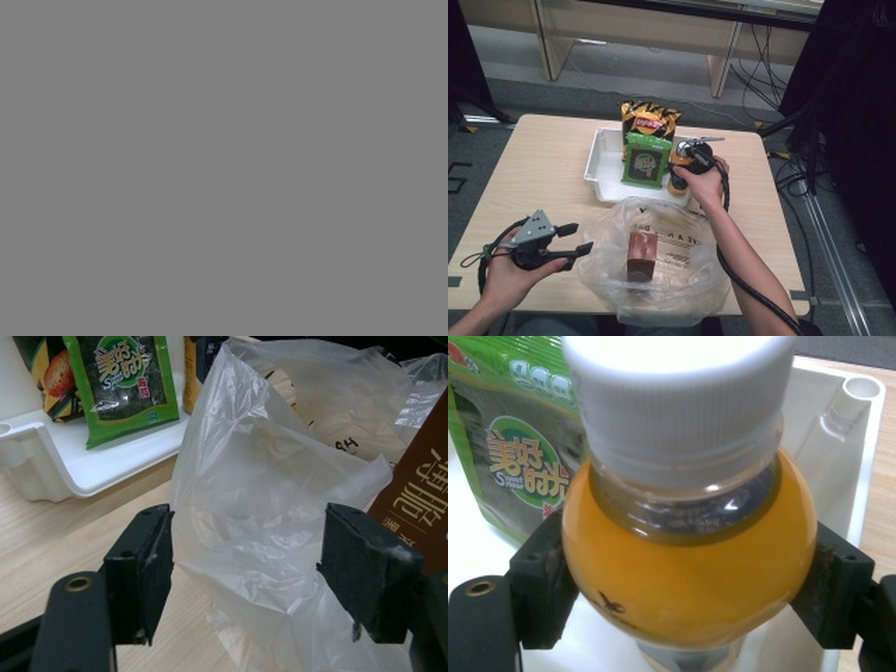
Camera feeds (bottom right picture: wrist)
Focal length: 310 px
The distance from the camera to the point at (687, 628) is 0.06 m.
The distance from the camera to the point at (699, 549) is 0.06 m.
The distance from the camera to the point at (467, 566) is 0.20 m.
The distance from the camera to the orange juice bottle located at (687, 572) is 0.06 m.
